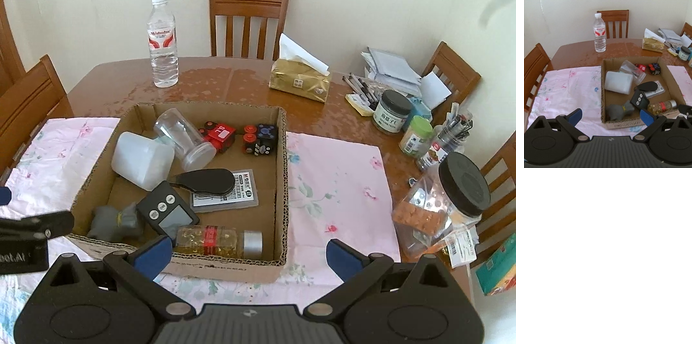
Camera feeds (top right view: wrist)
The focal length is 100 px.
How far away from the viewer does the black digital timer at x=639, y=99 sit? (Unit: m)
That's 0.272m.
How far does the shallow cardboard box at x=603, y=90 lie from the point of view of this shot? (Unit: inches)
Maybe 10.8in.
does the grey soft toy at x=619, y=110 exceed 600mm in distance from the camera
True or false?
false
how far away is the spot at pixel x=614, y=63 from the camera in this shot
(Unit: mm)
383mm from the camera.
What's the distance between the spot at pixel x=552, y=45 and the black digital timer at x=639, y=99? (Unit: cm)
The distance is about 152.7cm.
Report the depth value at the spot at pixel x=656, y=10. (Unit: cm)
I'd say 88.1cm.
